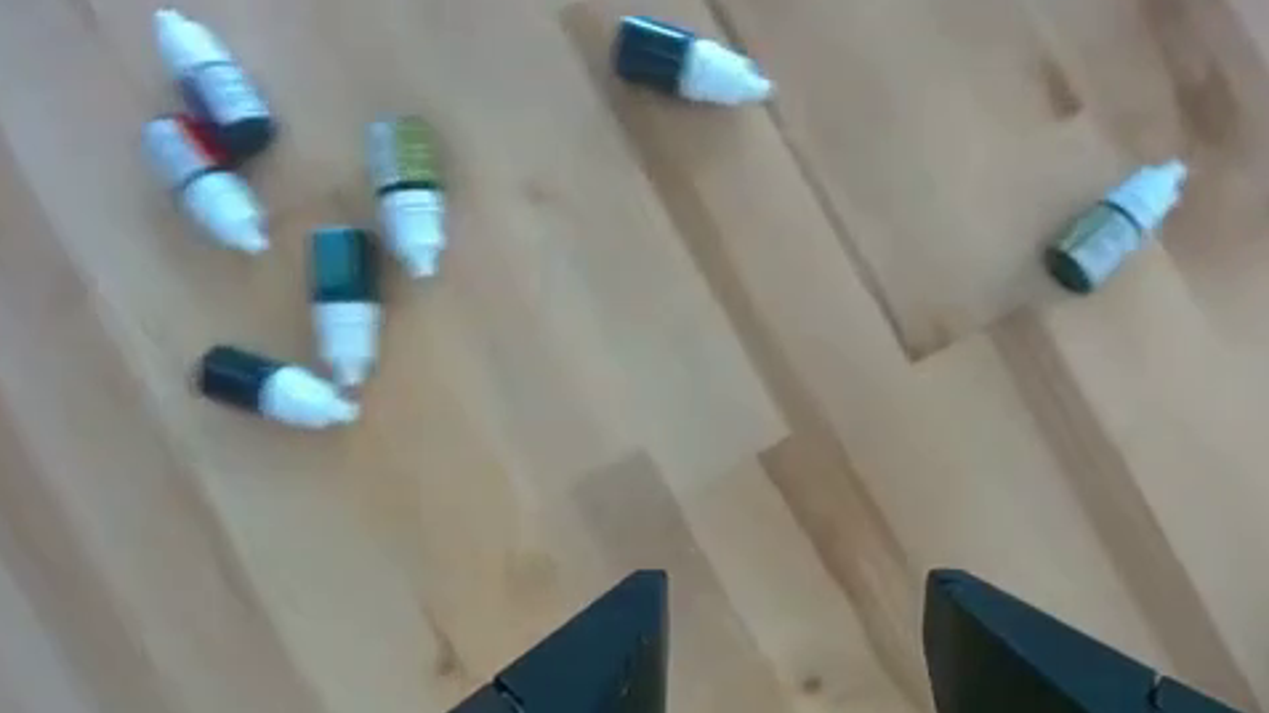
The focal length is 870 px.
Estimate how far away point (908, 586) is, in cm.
27.8
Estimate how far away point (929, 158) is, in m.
0.274
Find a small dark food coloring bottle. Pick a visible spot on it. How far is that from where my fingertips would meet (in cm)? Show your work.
Where the fingertips would meet: at (819, 620), depth ≈ 10.9 cm
Small dark food coloring bottle: at (248, 381), depth ≈ 26.5 cm
Forward = object depth − fingertip depth = 26.5 − 10.9 = 15.6 cm
Right of the fingertips ≈ -16.0 cm
Down from the fingertips ≈ -4.6 cm
Distance = √(forward² + right² + down²) = √(15.6² + (-16.0)² + (-4.6)²) = 22.8 cm
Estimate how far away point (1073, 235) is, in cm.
26.3
